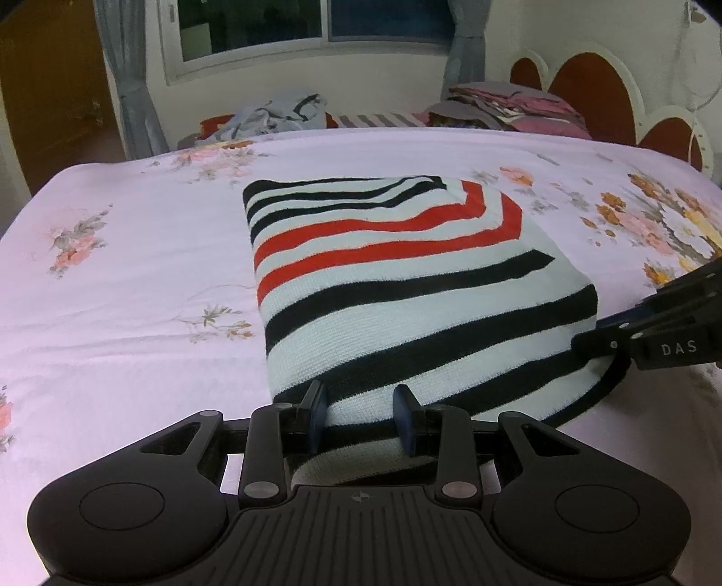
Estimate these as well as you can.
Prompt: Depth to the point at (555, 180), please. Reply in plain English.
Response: In camera coordinates, the point at (555, 180) has a depth of 41.2 centimetres.

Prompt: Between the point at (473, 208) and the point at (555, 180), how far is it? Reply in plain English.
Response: Straight-line distance, the point at (555, 180) to the point at (473, 208): 27.3 centimetres.

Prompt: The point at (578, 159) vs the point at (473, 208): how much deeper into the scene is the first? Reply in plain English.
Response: Compared with the point at (473, 208), the point at (578, 159) is farther from the lens by 23.1 centimetres.

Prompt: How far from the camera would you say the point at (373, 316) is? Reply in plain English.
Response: In this image, the depth of the point at (373, 316) is roughly 16.6 centimetres.

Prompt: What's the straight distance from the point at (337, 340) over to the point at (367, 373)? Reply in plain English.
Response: The Euclidean distance from the point at (337, 340) to the point at (367, 373) measures 2.2 centimetres.

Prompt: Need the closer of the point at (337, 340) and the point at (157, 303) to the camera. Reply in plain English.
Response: Looking at the point at (337, 340) and the point at (157, 303), what sits nearer the lens is the point at (337, 340).

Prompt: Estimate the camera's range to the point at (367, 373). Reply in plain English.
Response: The distance from the camera to the point at (367, 373) is 14.5 centimetres.

